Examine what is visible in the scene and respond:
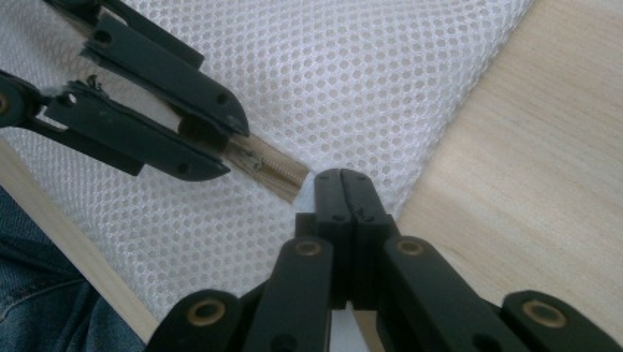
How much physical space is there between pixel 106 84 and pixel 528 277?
176 mm

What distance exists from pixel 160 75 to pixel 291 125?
0.048 m

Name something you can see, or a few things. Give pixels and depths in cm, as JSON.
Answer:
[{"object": "zipper", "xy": [268, 172], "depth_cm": 11.5}]

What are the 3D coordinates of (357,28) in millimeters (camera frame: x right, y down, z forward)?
(18, -55, 119)

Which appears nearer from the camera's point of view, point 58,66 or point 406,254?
point 406,254

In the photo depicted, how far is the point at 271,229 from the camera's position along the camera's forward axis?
111mm

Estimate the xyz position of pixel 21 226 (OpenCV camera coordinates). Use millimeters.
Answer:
(-217, 38, 238)

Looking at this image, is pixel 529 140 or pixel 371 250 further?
pixel 529 140

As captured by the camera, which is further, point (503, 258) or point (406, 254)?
point (503, 258)

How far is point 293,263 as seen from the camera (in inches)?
2.48

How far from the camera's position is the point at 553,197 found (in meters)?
0.104

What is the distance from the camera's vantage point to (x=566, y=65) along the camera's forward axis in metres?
0.109

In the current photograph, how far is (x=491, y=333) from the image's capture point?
0.152ft

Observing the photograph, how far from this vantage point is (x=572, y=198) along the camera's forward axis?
0.336 ft

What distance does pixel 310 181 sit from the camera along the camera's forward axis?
0.111 metres

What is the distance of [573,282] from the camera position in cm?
9.9

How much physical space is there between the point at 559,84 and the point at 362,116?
68 millimetres

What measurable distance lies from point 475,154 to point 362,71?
0.049 meters
